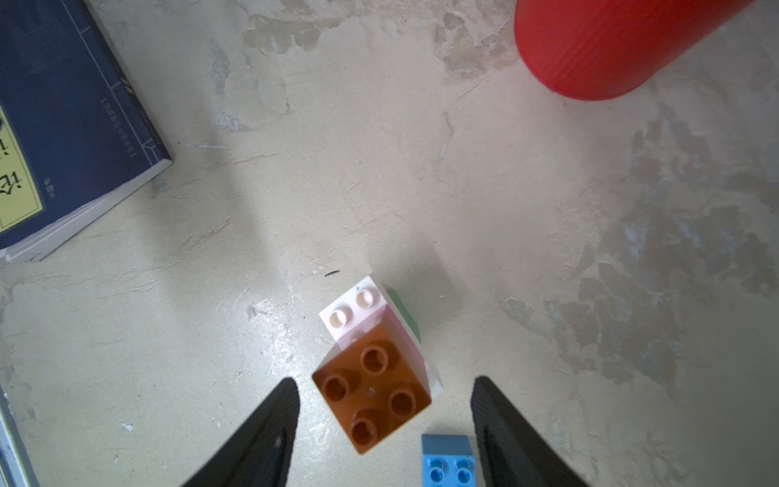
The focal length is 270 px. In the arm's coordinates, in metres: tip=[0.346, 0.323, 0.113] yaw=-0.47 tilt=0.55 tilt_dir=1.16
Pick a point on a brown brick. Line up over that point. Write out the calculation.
Brown brick: pixel (372, 396)
Spot straight below the gripper: (386, 397)
Offset right in the picture ≈ -0.005 m
Offset up in the picture ≈ 0.000 m
Picture right, in the arm's axes = (cos(yaw), sin(yaw)) = (cos(-0.47), sin(-0.47)) = (0.892, -0.453)
Picture up, in the arm's axes = (-sin(yaw), cos(yaw)) = (0.453, 0.892)
Move = offset right × picture right + offset up × picture up = -0.005 × (0.892, -0.453) + 0.000 × (0.453, 0.892) = (-0.004, 0.002) m
Goal = tip + move = (0.346, 0.323) + (-0.004, 0.002) = (0.342, 0.325) m
Length of the move = √((-0.004)² + 0.002²) = 0.004 m
Lined up before the move (within 0.02 m)? 0.004 < 0.02, so yes
